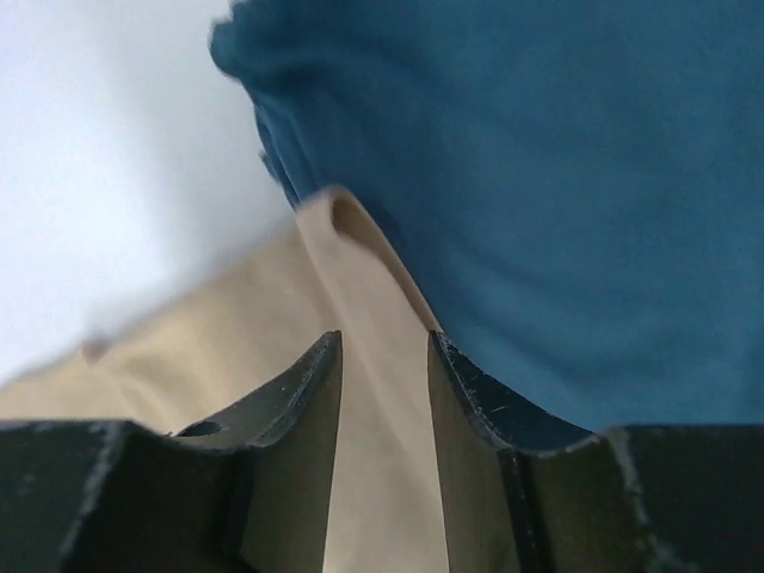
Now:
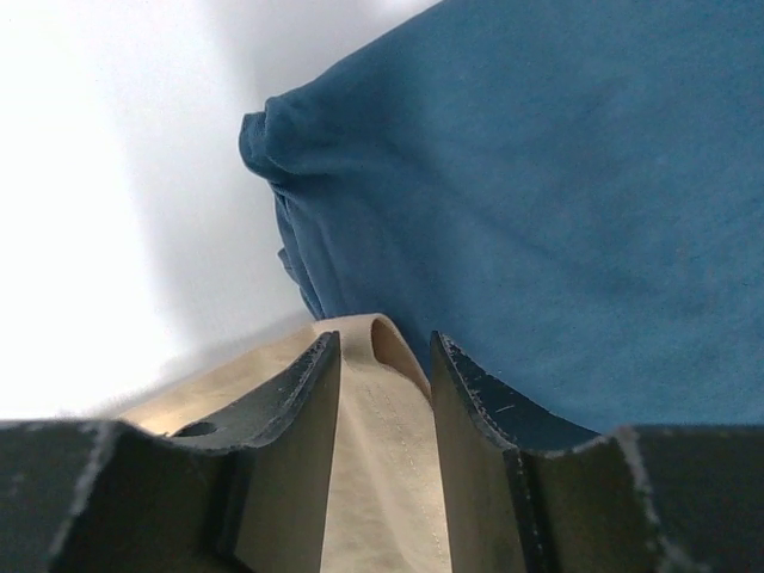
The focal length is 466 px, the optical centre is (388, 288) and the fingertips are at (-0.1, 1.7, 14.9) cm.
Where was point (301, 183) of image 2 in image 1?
[270, 81]
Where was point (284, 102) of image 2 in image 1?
[250, 5]
